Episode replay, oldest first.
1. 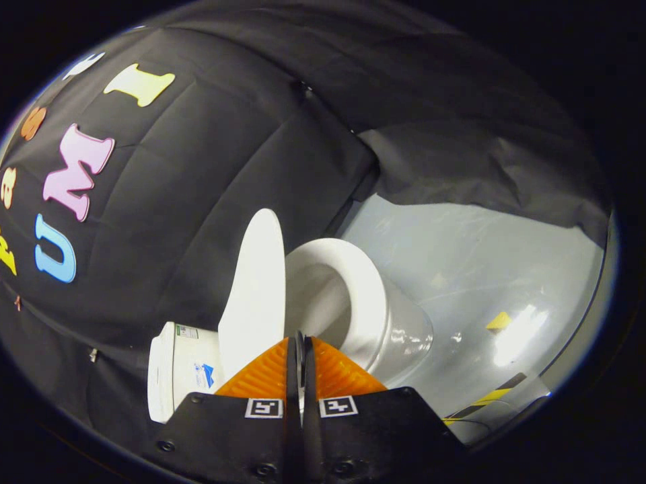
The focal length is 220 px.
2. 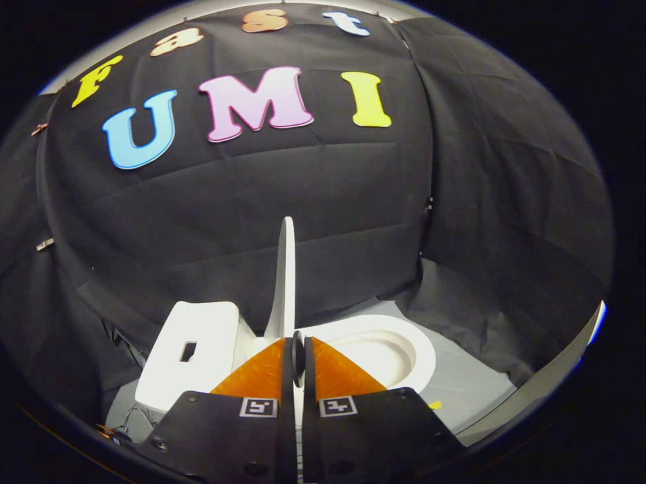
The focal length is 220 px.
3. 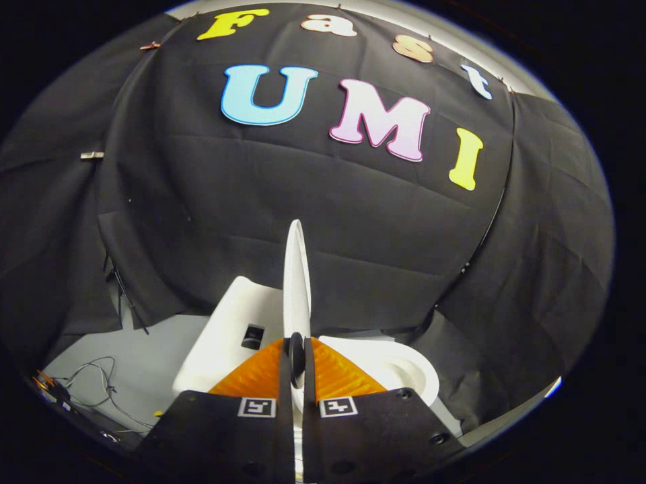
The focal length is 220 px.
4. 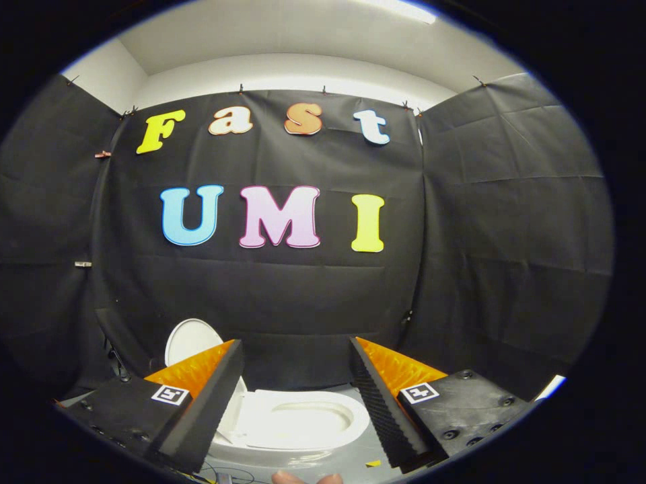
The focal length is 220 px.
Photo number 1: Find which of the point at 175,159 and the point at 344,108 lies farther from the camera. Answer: the point at 344,108
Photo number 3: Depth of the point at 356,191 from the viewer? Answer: about 77.7 cm
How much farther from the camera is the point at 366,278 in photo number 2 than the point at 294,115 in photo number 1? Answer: 37.9 cm
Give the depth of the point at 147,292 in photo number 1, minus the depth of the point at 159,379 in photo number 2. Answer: 45.9 cm
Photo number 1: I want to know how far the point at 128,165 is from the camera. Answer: about 46.1 cm
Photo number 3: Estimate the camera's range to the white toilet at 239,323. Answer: about 40.3 cm
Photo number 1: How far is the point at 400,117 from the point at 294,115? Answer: about 40.4 cm
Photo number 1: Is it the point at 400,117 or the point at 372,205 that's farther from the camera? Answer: the point at 372,205
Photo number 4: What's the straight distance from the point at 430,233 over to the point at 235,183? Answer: about 102.4 cm
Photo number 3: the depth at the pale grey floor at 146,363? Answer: about 60.0 cm
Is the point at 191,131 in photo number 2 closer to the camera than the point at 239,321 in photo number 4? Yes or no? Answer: yes
